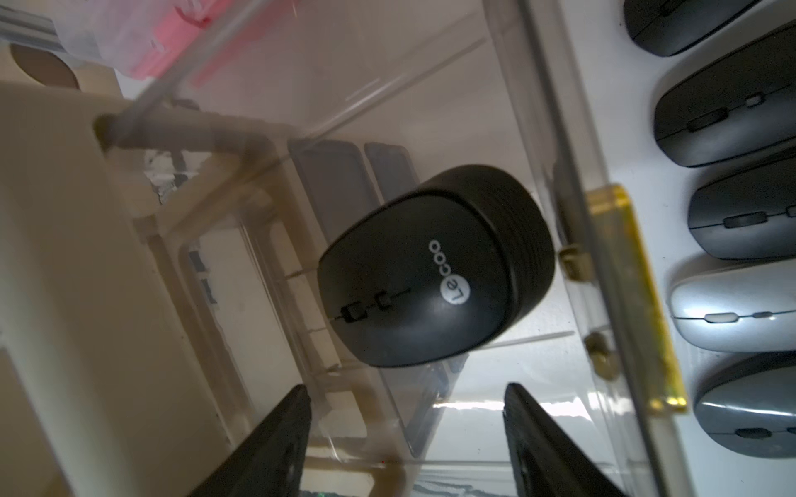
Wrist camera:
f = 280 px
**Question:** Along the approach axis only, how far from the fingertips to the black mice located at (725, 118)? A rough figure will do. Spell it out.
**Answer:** Twelve centimetres

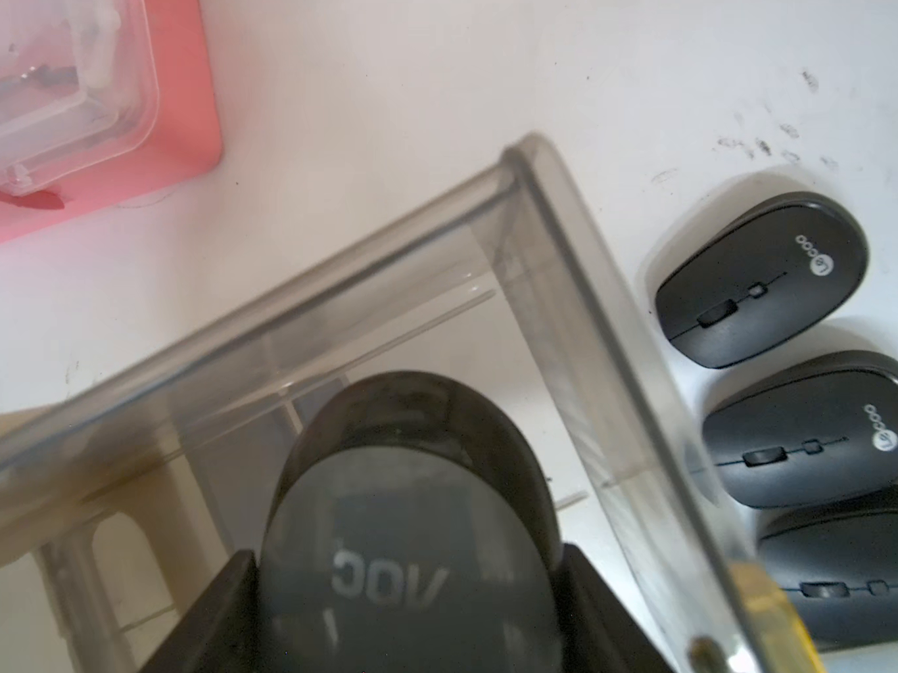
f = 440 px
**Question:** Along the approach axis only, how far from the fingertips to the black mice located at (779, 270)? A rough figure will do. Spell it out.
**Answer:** Fourteen centimetres

